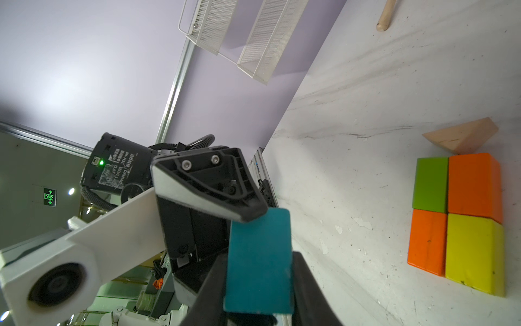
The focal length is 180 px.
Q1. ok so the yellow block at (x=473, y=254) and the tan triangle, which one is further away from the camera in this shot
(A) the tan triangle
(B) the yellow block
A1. (A) the tan triangle

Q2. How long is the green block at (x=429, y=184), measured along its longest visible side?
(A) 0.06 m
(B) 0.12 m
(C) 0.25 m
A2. (A) 0.06 m

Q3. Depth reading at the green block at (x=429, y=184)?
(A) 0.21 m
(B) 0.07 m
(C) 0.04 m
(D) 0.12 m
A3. (A) 0.21 m

